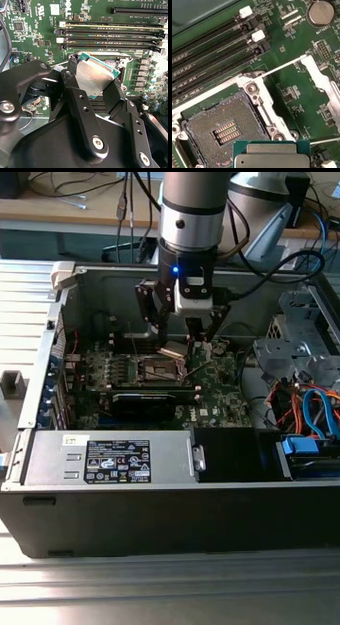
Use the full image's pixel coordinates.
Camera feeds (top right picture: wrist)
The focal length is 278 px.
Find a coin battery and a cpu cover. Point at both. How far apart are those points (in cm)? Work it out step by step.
Coin battery: at (320, 12), depth ≈ 22.1 cm
Cpu cover: at (329, 96), depth ≈ 22.6 cm
Difference across the image ≈ 6.9 cm
Depth difference = 22.6 − 22.1 = 0.5 cm
Straight-line distance = √(difference across the image² + depth difference²) = √(6.9² + 0.5²) = 6.9 cm
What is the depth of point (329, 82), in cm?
22.5
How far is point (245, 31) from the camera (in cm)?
22.2
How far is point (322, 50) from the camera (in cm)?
22.7
